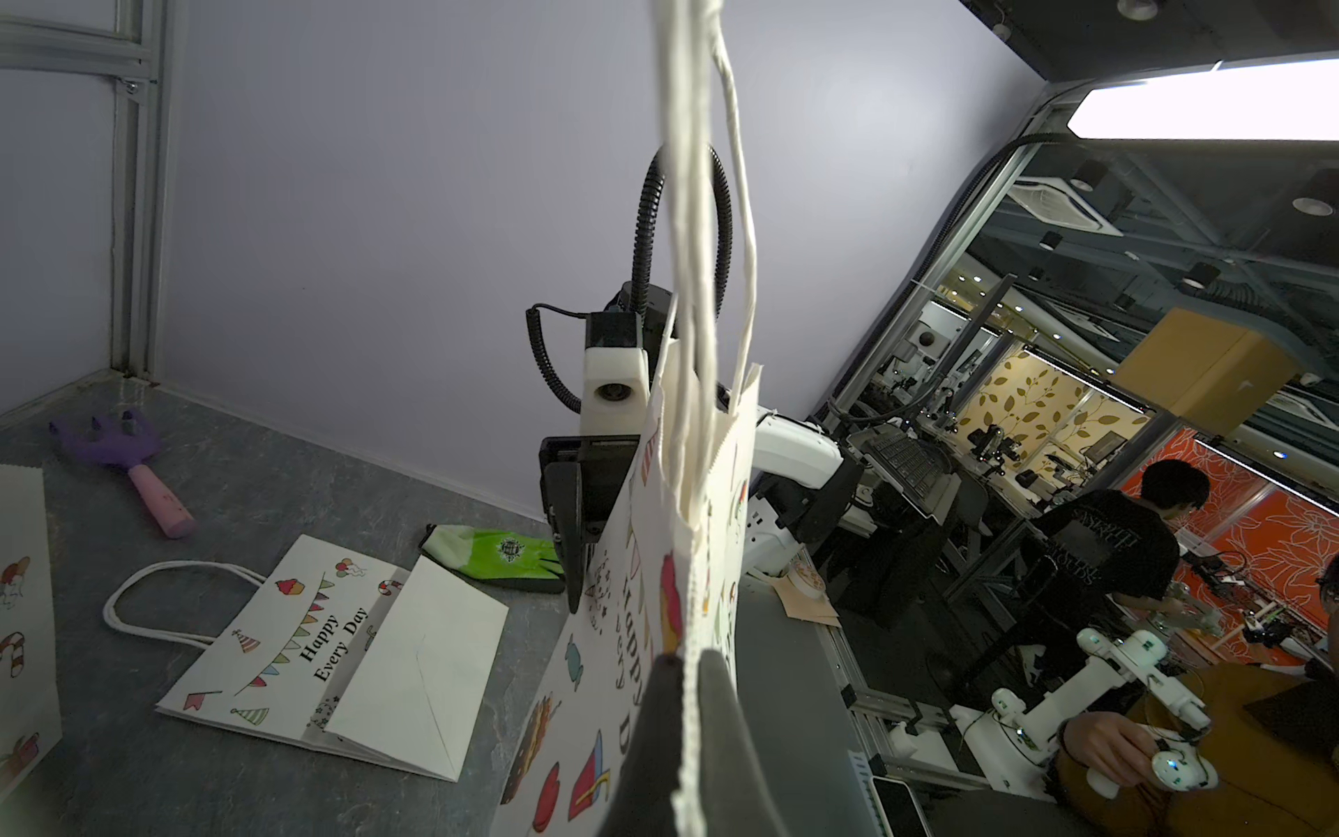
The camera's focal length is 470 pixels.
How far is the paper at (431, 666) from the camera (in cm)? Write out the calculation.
Physical size ≈ 13.2 cm
Edges: (375, 644), (484, 688)
Size in pixels = √((484 − 375)² + (688 − 644)²) = 118 px
Depth = focal length × physical size ÷ size in pixels = 470 × 13.2 ÷ 118 = 52.6 cm
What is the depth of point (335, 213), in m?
0.627
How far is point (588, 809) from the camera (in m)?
0.104
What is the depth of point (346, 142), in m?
0.597
